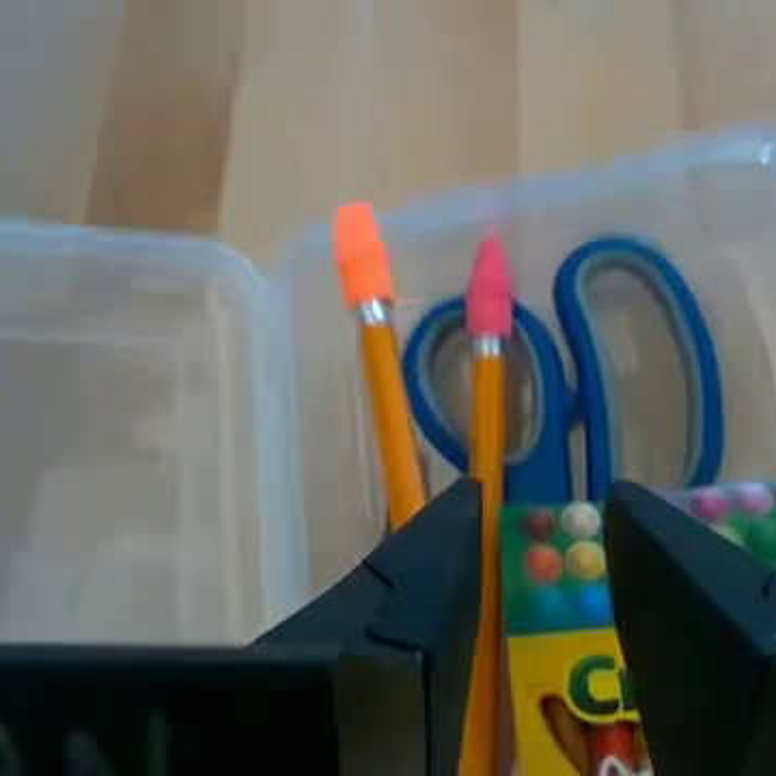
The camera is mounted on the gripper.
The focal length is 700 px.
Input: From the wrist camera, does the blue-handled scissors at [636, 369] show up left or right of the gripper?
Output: right
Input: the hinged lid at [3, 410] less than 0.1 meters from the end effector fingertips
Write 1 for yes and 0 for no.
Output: 0
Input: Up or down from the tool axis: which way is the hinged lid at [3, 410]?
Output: down
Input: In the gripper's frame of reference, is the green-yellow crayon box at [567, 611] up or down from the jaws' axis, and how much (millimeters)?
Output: 25 millimeters down
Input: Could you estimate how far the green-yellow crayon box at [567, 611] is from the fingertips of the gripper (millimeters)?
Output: 28 millimeters
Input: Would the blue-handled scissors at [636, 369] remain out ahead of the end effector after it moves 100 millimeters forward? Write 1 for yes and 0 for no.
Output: 0
